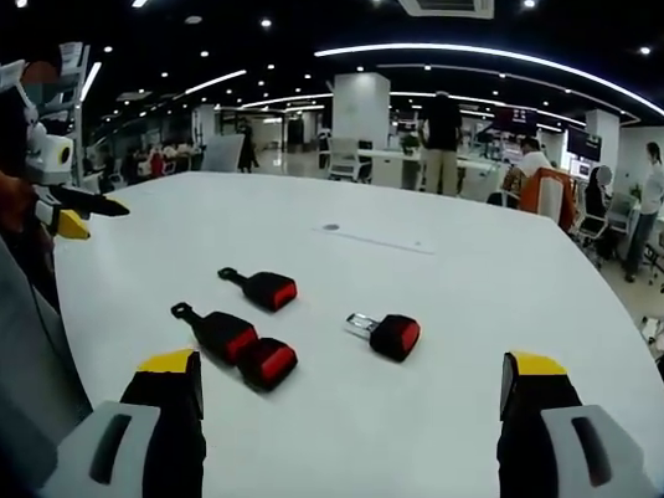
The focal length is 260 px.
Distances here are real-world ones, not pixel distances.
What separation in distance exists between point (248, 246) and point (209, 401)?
382 mm

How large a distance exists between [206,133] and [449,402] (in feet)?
23.109

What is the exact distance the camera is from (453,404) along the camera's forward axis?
20.6 centimetres

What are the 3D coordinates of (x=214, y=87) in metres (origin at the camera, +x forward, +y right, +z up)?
(5.355, -3.106, 4.132)

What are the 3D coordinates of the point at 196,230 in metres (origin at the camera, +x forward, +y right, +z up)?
(0.638, -0.364, 0.047)

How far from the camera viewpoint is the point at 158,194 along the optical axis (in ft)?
3.567

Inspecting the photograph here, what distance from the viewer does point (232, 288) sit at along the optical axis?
396mm

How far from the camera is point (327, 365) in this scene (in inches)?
10.40

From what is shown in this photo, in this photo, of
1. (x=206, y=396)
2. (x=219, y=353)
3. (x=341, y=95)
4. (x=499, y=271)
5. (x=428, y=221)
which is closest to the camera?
(x=206, y=396)

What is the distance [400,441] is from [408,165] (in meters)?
3.776

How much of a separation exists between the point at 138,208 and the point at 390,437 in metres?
1.149

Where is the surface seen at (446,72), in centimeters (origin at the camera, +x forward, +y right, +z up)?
(446.5, 251.9, 391.7)

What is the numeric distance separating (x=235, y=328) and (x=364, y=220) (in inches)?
20.91

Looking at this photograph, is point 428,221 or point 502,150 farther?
point 502,150

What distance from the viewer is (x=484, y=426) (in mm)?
174

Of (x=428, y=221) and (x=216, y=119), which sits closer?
(x=428, y=221)

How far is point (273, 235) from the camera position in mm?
610

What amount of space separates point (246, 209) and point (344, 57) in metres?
5.313

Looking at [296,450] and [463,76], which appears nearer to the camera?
[296,450]

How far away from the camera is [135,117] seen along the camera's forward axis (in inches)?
170.44

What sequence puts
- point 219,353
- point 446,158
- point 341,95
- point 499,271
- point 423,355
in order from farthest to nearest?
point 341,95, point 446,158, point 499,271, point 423,355, point 219,353

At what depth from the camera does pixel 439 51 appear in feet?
11.773

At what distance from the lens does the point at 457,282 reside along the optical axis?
422 mm
